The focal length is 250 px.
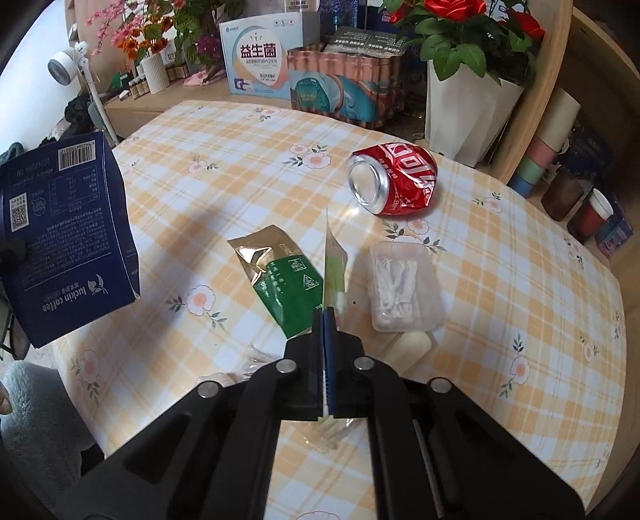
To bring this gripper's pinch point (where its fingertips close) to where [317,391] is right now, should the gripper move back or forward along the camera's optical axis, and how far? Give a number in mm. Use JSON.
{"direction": "back", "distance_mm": 60}

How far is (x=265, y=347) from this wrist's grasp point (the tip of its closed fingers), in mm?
81

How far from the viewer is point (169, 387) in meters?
0.159

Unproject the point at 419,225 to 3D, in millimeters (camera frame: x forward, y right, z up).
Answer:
(258, 109, 34)

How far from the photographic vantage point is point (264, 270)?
0.206 m

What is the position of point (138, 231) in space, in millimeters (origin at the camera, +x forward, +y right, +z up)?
(251, -233, 32)

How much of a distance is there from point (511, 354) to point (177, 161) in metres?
0.513

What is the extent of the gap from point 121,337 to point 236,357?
132 millimetres

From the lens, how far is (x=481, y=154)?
1.134 feet

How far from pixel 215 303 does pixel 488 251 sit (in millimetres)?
297

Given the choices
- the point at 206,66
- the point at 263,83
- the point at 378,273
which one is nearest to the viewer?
the point at 378,273

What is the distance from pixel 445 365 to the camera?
0.175 metres

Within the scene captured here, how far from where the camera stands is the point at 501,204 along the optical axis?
0.288 meters

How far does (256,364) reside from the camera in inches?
6.99

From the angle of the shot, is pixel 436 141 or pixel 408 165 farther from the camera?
pixel 436 141

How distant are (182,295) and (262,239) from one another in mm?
97

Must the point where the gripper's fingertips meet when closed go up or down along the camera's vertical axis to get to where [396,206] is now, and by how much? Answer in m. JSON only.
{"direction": "up", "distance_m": 0.086}

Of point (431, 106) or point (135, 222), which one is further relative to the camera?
point (431, 106)

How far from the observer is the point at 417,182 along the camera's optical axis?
0.255 meters

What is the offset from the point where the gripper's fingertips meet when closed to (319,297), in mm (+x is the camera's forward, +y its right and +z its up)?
(74, -3, 2)

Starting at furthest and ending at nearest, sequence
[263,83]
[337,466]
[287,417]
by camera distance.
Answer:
[263,83] → [337,466] → [287,417]

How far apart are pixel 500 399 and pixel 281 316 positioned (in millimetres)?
215

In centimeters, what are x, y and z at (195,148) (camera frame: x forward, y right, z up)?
(34.8, -21.0, 18.1)

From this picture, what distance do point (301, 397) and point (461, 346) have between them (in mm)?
179

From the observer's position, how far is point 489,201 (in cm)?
28.9

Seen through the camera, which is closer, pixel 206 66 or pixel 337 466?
pixel 337 466

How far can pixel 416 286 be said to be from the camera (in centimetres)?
20.8
